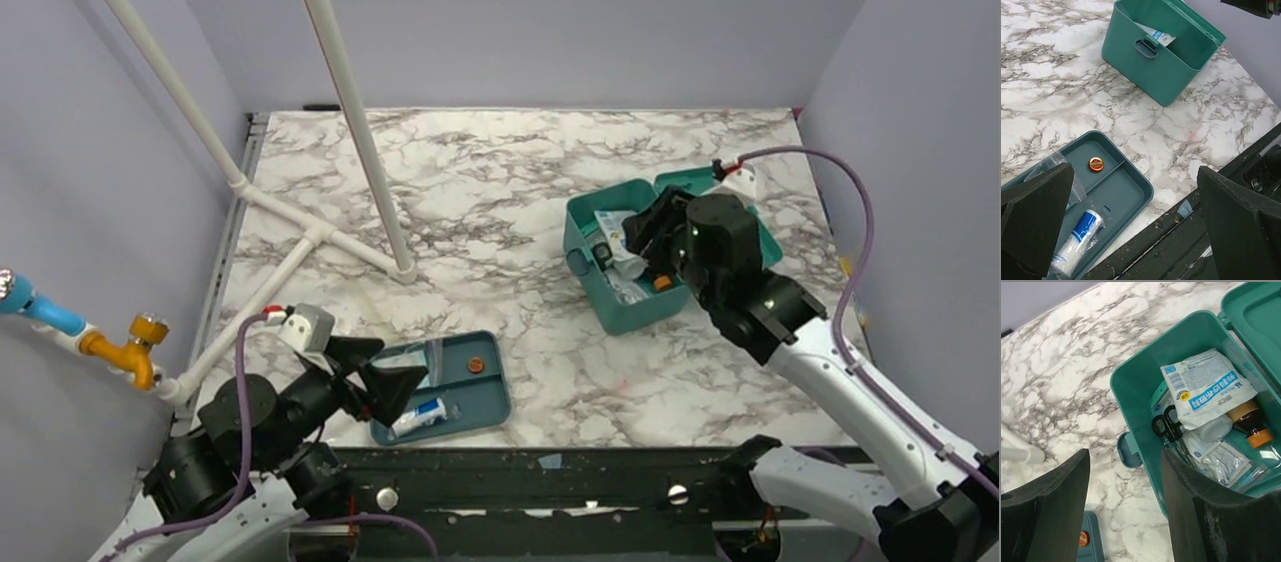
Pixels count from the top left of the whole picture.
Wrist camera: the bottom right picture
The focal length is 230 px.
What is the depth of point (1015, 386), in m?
0.64
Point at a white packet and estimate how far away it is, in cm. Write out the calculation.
Pixel: (1208, 387)
Edges: (1173, 399), (1241, 375)
Size in pixels = sqrt((1241 - 1173)^2 + (399 - 375)^2) = 72 px
Real size ≈ 9.2 cm
Depth = focal length * real size / size in pixels = 230 * 9.2 / 72 = 29.4 cm
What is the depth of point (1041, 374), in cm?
59.4
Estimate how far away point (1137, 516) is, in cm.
38.9
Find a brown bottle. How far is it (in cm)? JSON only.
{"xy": [1248, 419], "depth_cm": 30.1}
